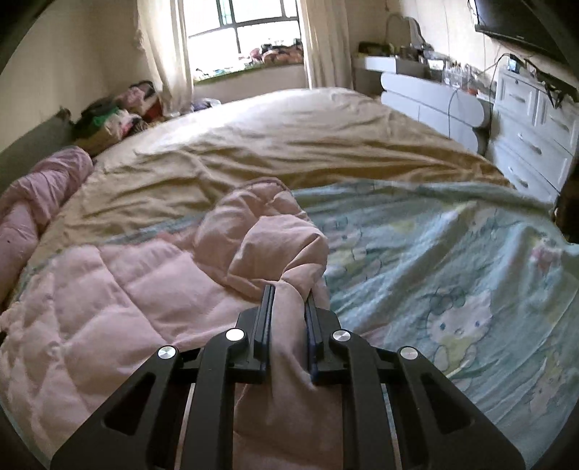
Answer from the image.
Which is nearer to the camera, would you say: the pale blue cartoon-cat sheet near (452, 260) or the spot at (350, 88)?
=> The pale blue cartoon-cat sheet near (452, 260).
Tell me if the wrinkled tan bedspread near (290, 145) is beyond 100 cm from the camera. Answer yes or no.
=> No.
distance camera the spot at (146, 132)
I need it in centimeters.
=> 113.0 cm.
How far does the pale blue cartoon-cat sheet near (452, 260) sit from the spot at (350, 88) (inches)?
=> 100.3 in.
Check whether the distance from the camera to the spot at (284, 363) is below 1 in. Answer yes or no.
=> No.
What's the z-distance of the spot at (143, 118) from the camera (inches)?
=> 57.5 in.
